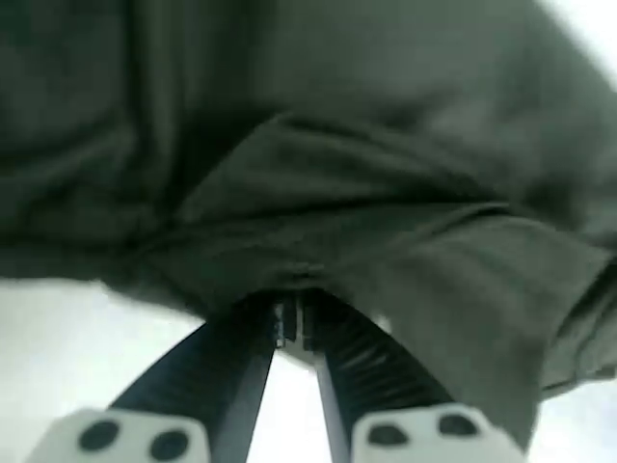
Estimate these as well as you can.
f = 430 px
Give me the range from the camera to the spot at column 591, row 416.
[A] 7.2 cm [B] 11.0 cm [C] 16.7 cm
C

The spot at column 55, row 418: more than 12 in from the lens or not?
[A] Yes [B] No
B

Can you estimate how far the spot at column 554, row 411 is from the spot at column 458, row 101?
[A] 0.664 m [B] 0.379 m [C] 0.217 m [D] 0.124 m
D

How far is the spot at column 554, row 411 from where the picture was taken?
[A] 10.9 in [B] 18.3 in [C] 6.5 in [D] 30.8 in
C

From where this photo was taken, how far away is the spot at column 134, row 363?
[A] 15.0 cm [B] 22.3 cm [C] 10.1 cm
A

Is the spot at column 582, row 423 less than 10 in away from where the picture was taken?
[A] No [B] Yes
B

